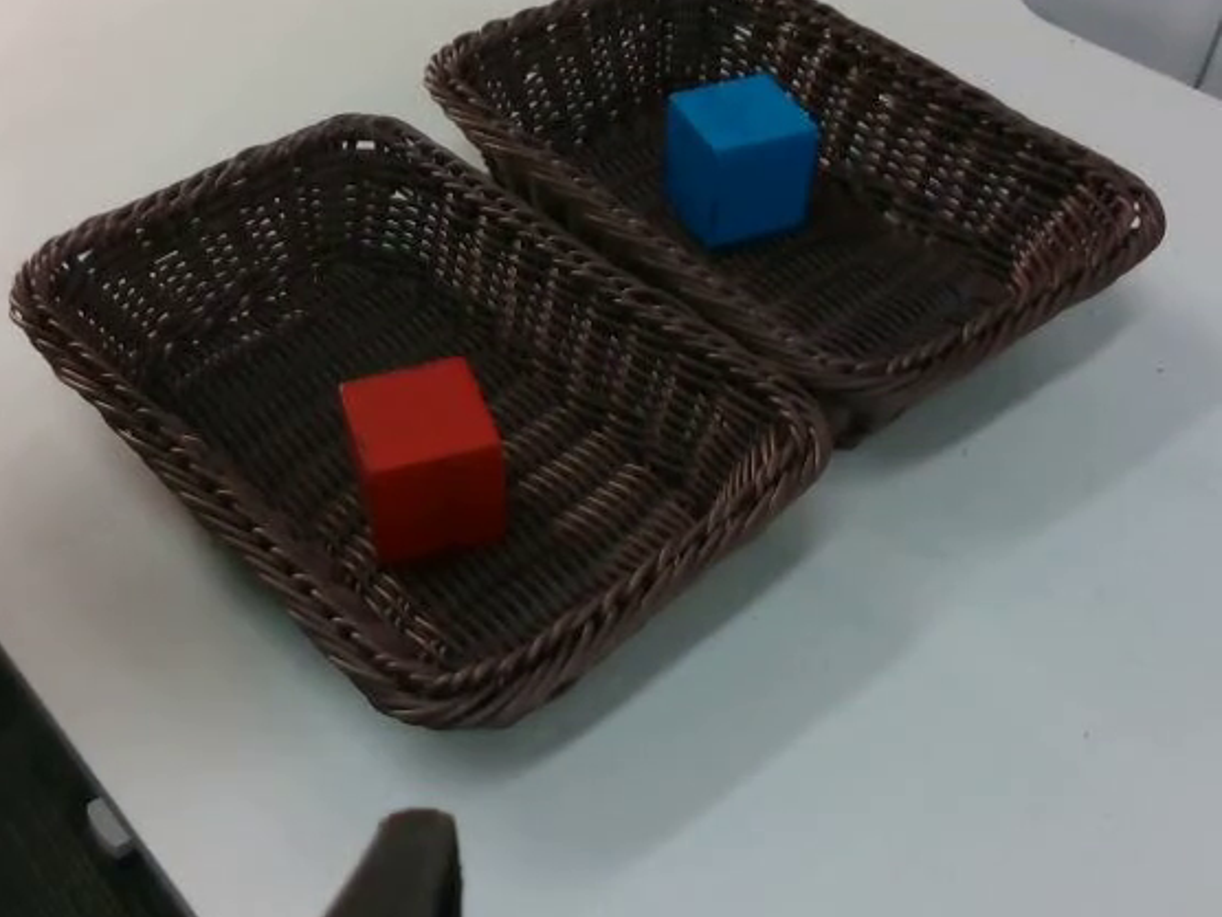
The distance from the camera to the red cube is forty-six centimetres.
The estimated width of the red cube is five centimetres.
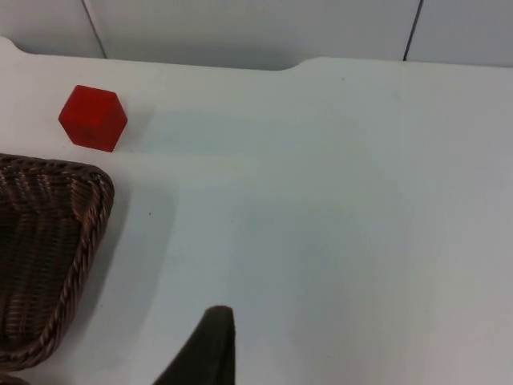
The distance from the camera to the red cube is fifty-three centimetres.
